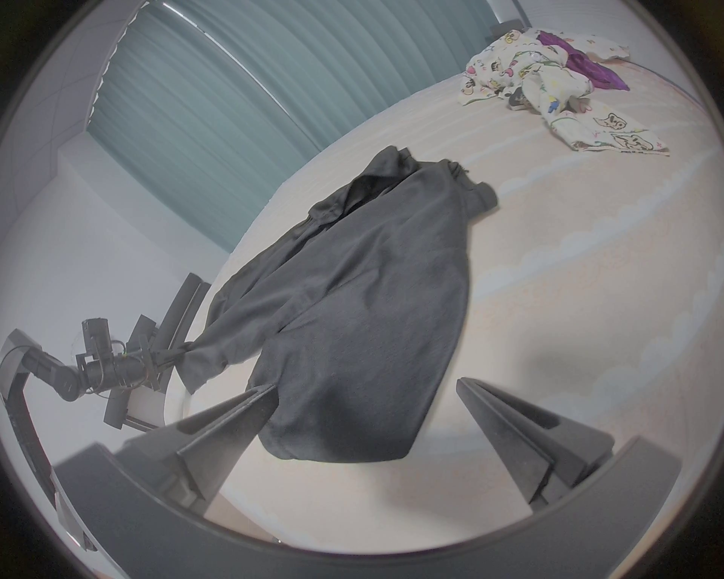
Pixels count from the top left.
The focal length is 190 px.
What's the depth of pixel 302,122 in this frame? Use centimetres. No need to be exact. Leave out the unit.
112

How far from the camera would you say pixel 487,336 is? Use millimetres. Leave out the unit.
89

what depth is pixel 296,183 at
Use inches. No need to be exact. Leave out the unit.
30

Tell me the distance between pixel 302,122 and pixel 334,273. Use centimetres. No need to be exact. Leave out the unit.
159

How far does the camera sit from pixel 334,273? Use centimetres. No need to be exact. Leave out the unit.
17

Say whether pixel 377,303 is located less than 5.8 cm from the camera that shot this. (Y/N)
N

